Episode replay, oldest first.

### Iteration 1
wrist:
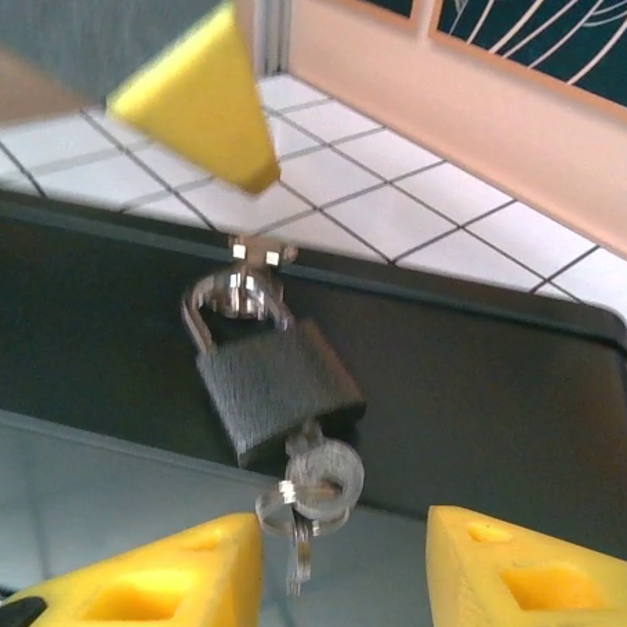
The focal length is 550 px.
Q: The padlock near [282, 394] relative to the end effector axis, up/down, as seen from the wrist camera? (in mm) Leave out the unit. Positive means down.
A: -5
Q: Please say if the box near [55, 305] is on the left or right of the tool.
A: left

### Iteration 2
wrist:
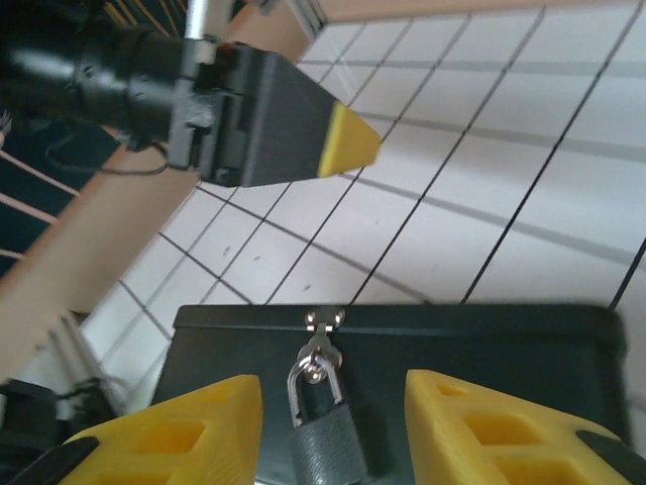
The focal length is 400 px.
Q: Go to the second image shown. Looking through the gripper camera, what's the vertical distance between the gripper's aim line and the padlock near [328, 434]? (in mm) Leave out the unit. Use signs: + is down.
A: +71
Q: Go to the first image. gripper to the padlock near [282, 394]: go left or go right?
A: left
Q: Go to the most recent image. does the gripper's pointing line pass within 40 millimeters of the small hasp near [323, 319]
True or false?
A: False
